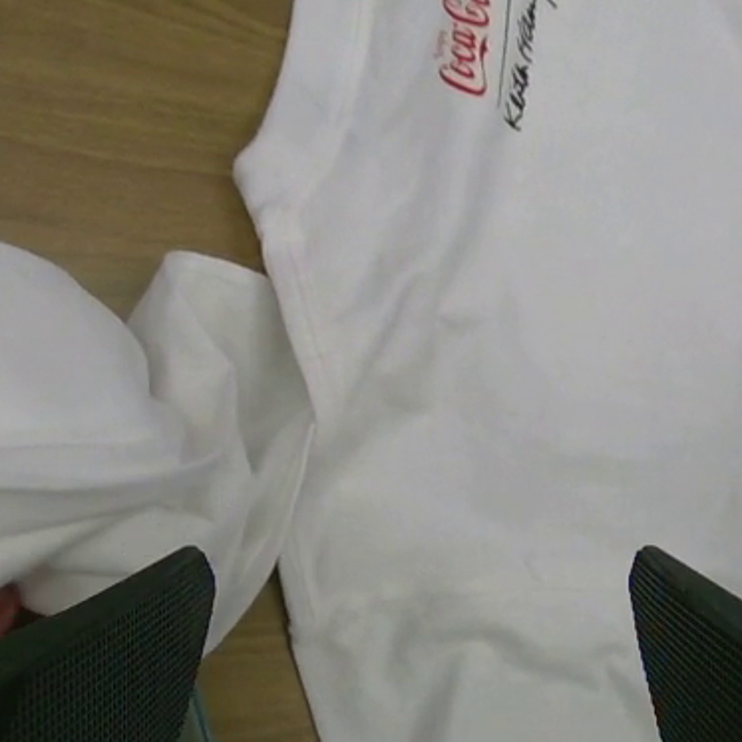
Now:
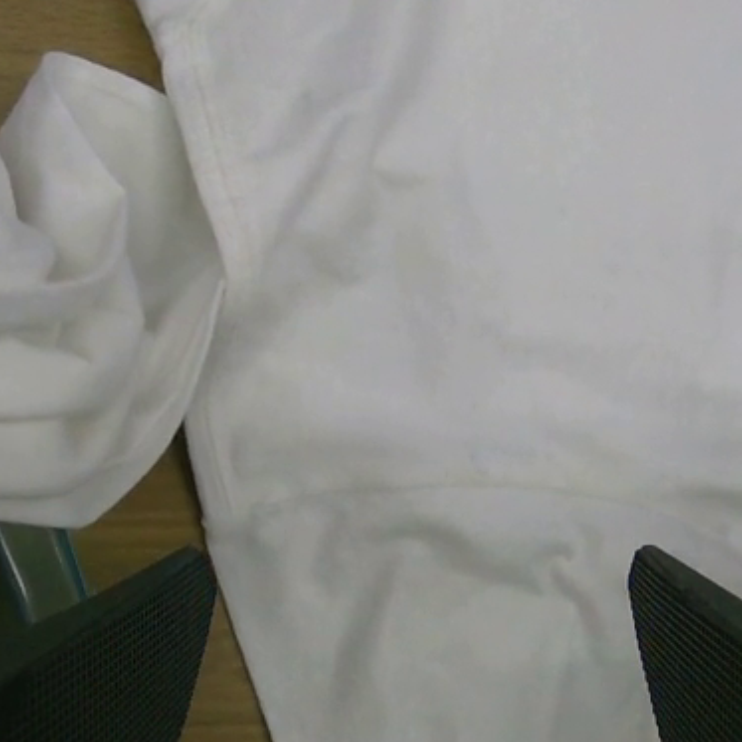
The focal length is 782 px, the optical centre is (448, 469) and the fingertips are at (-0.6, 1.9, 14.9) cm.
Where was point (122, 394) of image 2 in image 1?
[235, 538]
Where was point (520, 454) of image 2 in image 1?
[572, 559]
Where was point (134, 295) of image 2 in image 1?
[243, 451]
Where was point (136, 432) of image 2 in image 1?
[244, 566]
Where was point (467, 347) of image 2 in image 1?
[522, 463]
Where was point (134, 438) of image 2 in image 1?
[243, 571]
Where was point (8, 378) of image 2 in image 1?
[151, 540]
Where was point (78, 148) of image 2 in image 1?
[194, 331]
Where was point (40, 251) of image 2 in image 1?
[178, 435]
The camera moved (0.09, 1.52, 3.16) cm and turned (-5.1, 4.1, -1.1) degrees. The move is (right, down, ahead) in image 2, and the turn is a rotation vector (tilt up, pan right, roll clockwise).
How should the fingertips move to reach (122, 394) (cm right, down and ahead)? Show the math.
Same point in image 1: (235, 538)
Lens distortion: small
Corrected for the turn = (235, 538) rotated by (5.1, -4.1, 1.1) degrees = (174, 464)
Parallax in y = 464 − 394 = 70 px
Pixels from centre = 464 − 469 = -5 px
Depth = (focal length × move down − pixels from centre × move ahead) ÷ parallax = (782 × 1.52 − (-5) × 3.16) ÷ 70 = (1188.64 − (-15.8)) ÷ 70 = 1204.44 ÷ 70 = 17.2 cm
Right of the camera = (x − centre x) × depth ÷ focal length = (122 − 448) × 17.2 ÷ 782 = -7.2 cm
Down from the camera = (y − centre y) × depth ÷ focal length = (394 − 469) × 17.2 ÷ 782 = -1.6 cm
From the fingertips = (right, down, depth) − fingertips = (-7.2, -1.6, 17.2) − (-0.6, 1.9, 14.9) = (-6.6, -3.5, 2.3) cm
Is that point where the fingertips would close? no
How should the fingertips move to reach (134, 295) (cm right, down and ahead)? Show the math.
Same point in image 1: (243, 451)
Lens distortion: small
Corrected for the turn = (243, 451) rotated by (5.1, -4.1, 1.1) degrees = (181, 375)
Parallax in y = 375 − 295 = 80 px
Pixels from centre = 375 − 469 = -94 px
Depth = (focal length × move down − pixels from centre × move ahead) ÷ parallax = (782 × 1.52 − (-94) × 3.16) ÷ 80 = (1188.64 − (-297.04)) ÷ 80 = 1485.68 ÷ 80 = 18.6 cm
Right of the camera = (x − centre x) × depth ÷ focal length = (134 − 448) × 18.6 ÷ 782 = -7.5 cm
Down from the camera = (y − centre y) × depth ÷ focal length = (295 − 469) × 18.6 ÷ 782 = -4.1 cm
From the fingertips = (right, down, depth) − fingertips = (-7.5, -4.1, 18.6) − (-0.6, 1.9, 14.9) = (-6.9, -6.0, 3.7) cm
Is that point where the fingertips would close? no
